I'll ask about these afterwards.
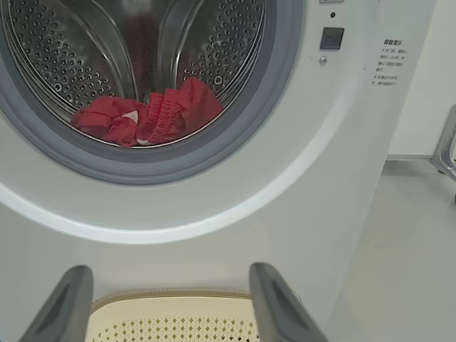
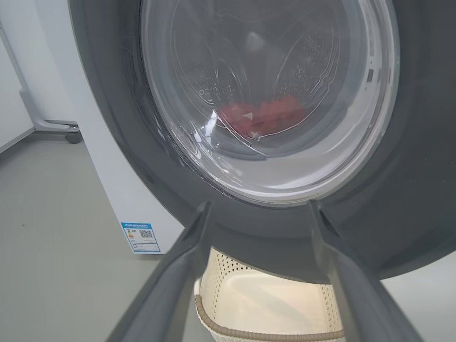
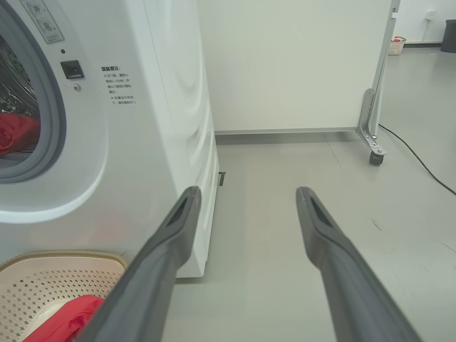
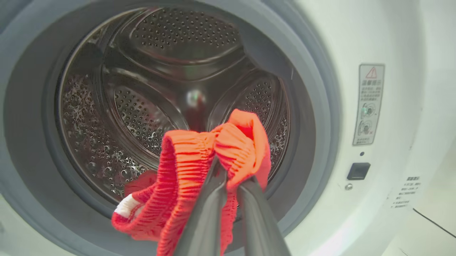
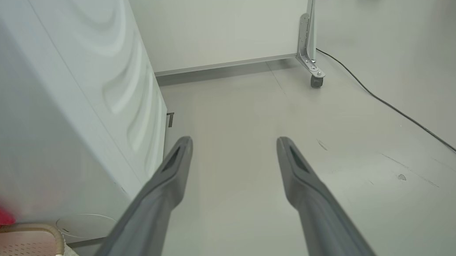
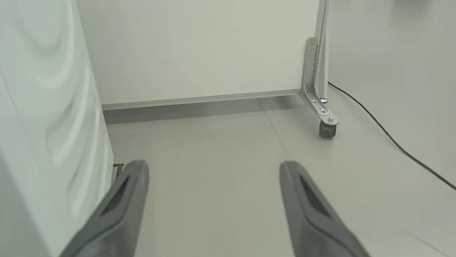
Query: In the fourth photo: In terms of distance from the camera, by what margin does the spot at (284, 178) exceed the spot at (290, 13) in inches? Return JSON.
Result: {"answer_in": 2.9}
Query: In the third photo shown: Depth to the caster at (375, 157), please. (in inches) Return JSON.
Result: {"answer_in": 32.8}
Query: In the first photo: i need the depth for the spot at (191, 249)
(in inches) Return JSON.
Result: {"answer_in": 20.0}
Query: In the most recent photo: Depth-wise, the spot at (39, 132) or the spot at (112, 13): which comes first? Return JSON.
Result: {"answer": "spot at (39, 132)"}
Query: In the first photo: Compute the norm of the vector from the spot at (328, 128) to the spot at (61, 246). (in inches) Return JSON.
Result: {"answer_in": 13.5}
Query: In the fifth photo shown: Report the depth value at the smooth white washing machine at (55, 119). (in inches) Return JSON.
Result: {"answer_in": 9.4}
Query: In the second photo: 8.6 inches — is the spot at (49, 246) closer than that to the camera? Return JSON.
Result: {"answer": false}
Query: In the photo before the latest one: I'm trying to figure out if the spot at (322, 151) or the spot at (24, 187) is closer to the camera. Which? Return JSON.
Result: {"answer": "spot at (24, 187)"}
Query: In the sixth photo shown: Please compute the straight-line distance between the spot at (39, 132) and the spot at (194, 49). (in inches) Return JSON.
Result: {"answer_in": 23.0}
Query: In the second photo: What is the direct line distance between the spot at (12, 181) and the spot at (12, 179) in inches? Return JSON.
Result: {"answer_in": 0.4}
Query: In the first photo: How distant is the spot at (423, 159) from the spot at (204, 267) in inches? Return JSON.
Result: {"answer_in": 37.2}
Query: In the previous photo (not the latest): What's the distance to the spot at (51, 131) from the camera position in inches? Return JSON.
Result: {"answer_in": 9.7}
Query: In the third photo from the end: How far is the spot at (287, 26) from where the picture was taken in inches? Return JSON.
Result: {"answer_in": 5.2}
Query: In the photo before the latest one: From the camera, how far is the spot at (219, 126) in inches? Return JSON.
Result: {"answer_in": 28.2}
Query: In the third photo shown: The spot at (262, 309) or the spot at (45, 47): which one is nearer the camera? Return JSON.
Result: {"answer": "spot at (45, 47)"}
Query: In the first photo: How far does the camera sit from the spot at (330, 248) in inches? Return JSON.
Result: {"answer_in": 21.6}
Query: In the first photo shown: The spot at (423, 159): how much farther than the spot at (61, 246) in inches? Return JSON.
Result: {"answer_in": 30.9}
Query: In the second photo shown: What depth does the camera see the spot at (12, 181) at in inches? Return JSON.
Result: {"answer_in": 23.4}
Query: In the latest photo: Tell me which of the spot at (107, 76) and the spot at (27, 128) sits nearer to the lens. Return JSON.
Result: {"answer": "spot at (27, 128)"}
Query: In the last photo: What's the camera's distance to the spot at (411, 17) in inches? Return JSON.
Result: {"answer_in": 83.6}
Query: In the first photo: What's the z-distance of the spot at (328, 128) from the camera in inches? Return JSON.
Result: {"answer_in": 18.3}
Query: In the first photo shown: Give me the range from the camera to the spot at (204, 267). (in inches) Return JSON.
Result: {"answer_in": 20.8}
